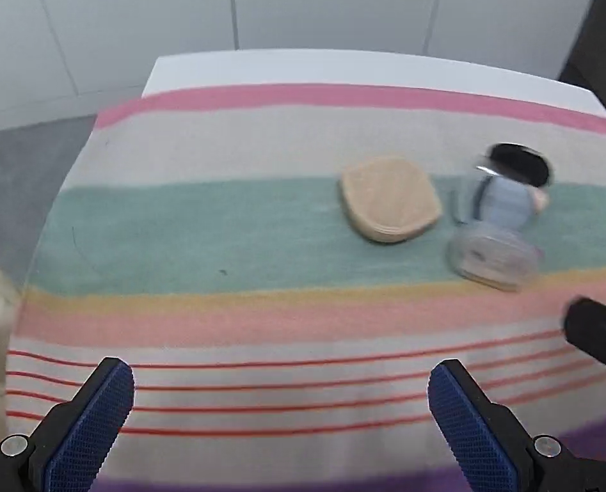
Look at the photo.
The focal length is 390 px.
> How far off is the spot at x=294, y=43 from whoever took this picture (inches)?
34.1 in.
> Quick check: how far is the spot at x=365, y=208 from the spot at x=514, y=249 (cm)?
About 9.7 cm.
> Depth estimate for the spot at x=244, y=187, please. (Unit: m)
Approximately 0.265 m.
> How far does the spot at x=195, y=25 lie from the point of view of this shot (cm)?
It's roughly 80.1 cm from the lens.
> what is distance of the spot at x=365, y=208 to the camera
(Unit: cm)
Close to 23.9 cm.
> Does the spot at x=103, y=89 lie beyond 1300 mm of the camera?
no
